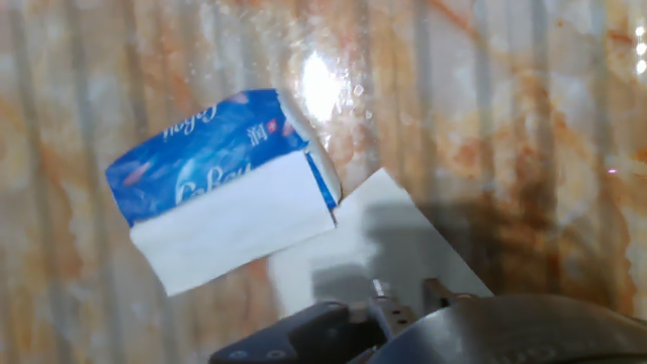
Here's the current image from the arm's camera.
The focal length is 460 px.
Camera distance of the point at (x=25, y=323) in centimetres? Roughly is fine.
38 centimetres

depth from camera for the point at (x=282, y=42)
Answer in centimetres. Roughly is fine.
36 centimetres

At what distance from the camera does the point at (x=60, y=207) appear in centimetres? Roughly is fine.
38 centimetres

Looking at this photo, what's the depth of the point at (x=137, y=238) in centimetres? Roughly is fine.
32 centimetres

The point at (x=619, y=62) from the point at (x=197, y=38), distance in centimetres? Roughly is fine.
33 centimetres

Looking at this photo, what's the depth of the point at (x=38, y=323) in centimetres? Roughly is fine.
38 centimetres

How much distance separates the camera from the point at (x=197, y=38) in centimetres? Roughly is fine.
36 centimetres

